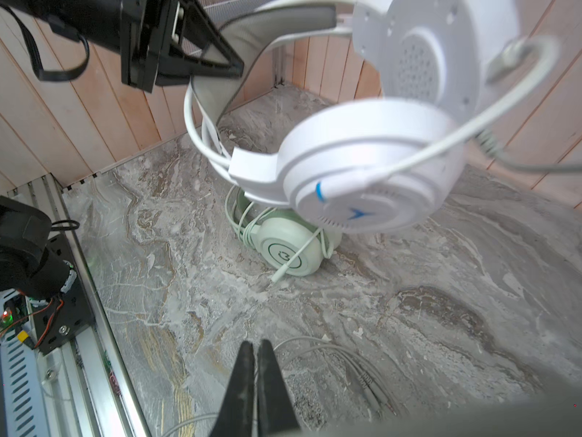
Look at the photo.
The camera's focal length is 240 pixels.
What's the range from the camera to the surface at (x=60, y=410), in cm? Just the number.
26.1
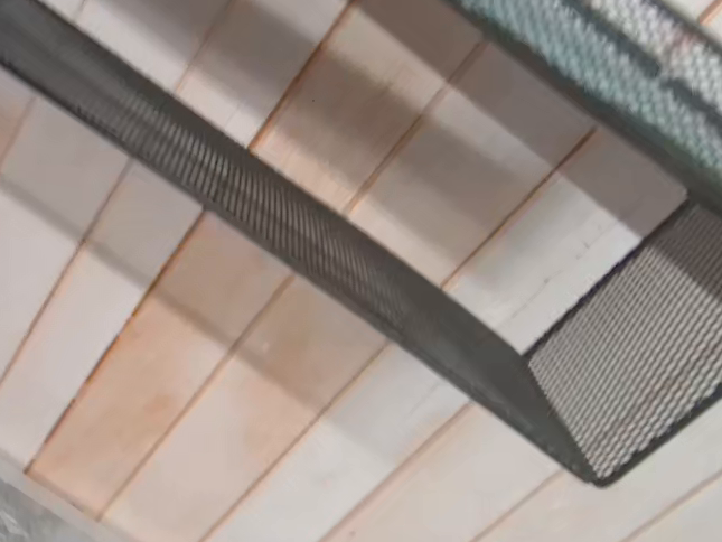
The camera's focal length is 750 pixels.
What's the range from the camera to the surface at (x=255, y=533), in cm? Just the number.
54.8
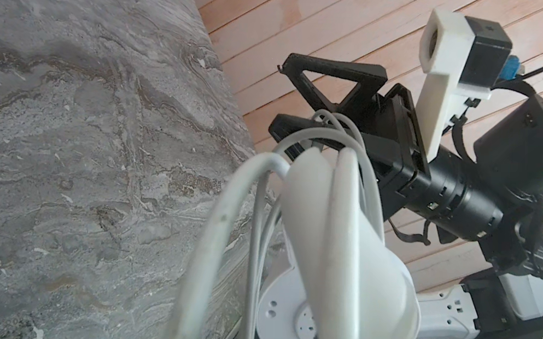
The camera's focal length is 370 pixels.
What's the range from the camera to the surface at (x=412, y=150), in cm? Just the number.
23.4
